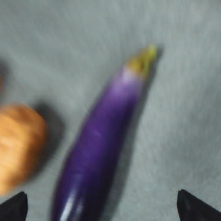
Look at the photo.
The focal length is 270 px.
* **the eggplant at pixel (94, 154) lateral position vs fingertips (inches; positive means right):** -0.3
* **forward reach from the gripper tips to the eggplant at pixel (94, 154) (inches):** 4.1
